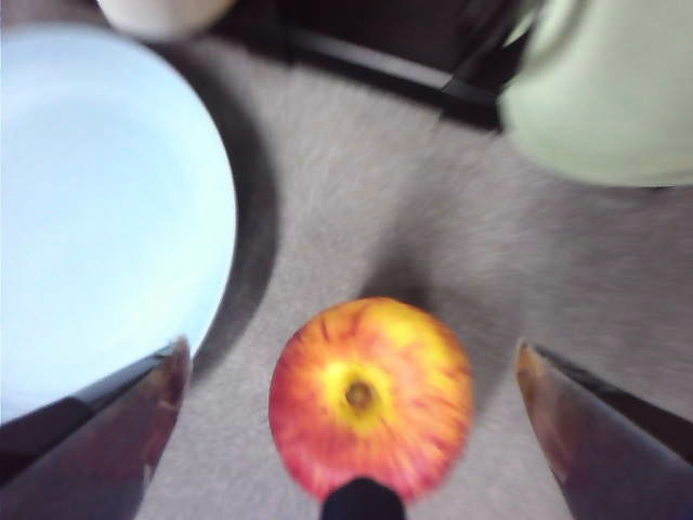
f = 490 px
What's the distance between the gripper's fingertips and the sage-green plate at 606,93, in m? 0.135 m.
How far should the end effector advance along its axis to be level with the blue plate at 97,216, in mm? 114 mm.
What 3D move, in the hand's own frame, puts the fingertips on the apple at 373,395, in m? Right 0.006 m, then down 0.023 m, then forward 0.012 m.
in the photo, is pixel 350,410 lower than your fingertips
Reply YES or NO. YES.
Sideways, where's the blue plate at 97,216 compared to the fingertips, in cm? Left 12.4 cm.
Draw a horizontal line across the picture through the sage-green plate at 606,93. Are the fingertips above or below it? Below.
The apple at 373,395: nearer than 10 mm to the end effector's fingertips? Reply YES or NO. NO.
